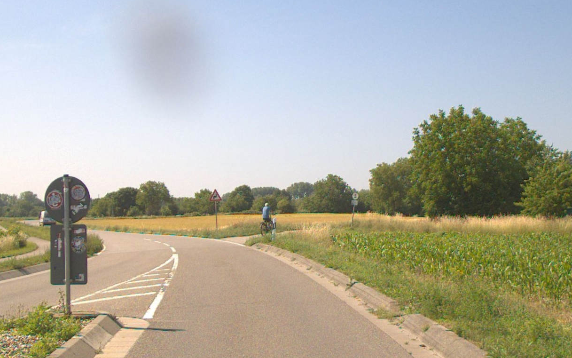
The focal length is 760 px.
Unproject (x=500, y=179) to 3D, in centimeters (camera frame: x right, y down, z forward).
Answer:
(1920, 2, 6754)

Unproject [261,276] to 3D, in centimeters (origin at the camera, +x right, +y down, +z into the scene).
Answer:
(-54, 208, 1695)

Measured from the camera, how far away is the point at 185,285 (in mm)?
15099

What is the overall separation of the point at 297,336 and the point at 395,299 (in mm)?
2849

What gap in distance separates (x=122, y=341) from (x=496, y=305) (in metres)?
4.85

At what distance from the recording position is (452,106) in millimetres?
71531

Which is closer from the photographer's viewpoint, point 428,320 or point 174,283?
point 428,320

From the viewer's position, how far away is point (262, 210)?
1652 inches

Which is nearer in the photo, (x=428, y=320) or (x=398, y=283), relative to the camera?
(x=428, y=320)

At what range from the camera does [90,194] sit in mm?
9991

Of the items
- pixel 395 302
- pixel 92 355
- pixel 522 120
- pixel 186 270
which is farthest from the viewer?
pixel 522 120

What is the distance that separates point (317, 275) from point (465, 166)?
5232 centimetres

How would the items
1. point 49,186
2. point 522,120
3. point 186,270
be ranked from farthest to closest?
point 522,120, point 186,270, point 49,186

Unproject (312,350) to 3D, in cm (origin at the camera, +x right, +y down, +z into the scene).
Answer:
(29, 176, 815)

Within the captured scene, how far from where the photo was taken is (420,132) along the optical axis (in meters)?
72.2

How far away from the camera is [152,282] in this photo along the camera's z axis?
15.9 m

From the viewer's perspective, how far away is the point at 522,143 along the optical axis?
7200 cm

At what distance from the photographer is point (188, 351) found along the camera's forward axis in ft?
26.4

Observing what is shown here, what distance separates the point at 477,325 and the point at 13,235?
41640 mm

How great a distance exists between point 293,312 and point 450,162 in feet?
195

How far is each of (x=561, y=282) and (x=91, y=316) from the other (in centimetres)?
994

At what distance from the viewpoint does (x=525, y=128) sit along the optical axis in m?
71.2

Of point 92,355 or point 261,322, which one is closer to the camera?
point 92,355
